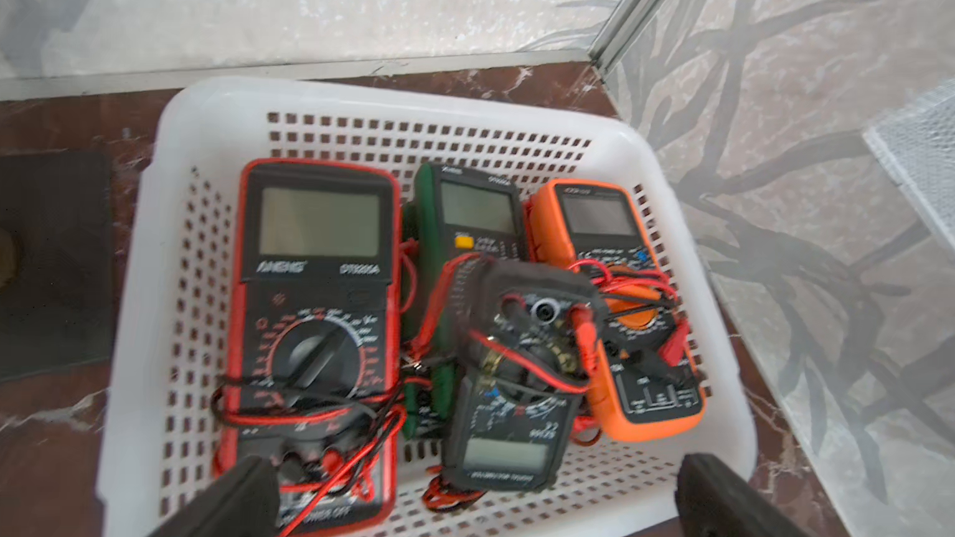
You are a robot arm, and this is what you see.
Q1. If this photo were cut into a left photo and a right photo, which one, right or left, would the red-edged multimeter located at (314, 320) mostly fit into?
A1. Left

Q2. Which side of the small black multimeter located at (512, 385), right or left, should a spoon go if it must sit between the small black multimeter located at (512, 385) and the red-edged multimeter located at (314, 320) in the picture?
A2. Left

